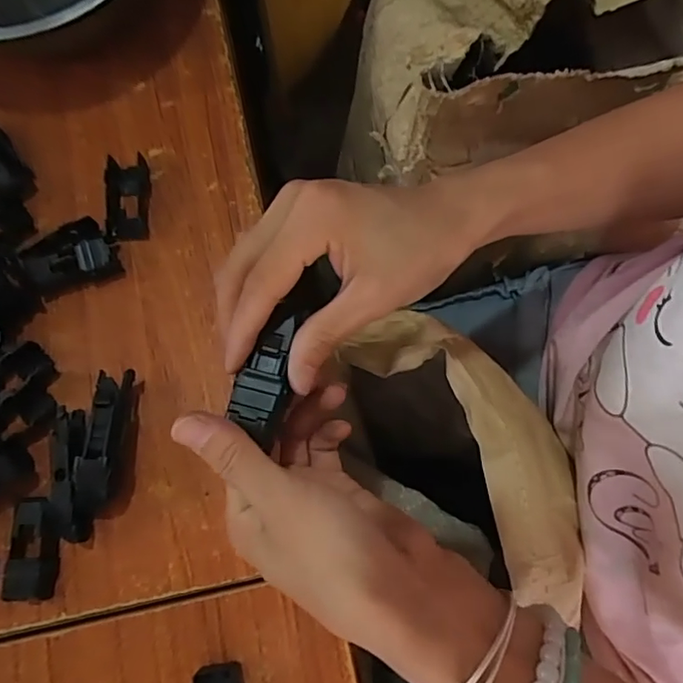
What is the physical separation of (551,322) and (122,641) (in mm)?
346

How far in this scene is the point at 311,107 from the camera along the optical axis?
0.756m

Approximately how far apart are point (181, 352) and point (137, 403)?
0.128 feet

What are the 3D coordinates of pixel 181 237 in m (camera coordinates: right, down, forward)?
(-0.103, -0.067, 0.342)

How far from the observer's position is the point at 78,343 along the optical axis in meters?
0.329

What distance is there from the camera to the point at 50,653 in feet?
0.930

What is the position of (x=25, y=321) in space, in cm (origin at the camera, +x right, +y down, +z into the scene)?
(-19.7, -1.3, 33.2)

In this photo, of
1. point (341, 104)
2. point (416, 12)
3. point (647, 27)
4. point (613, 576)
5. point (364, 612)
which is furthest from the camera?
point (341, 104)

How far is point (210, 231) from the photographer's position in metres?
0.340

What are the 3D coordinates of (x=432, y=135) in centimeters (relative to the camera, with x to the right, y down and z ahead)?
(5.2, -11.7, 30.5)

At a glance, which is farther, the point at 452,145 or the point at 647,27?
the point at 647,27

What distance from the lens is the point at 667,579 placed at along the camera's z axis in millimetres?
248

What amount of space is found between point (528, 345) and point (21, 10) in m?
0.457

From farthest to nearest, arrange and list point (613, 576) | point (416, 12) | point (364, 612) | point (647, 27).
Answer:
point (647, 27), point (416, 12), point (613, 576), point (364, 612)

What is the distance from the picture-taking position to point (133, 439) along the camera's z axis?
1.016 ft

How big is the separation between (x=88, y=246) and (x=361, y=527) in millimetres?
243

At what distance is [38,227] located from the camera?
13.80 inches

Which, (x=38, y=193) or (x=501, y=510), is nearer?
(x=501, y=510)

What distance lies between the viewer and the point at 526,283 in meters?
0.443

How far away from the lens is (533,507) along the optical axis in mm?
275

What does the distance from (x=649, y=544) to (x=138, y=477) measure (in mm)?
281

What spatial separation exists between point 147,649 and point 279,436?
0.141 m
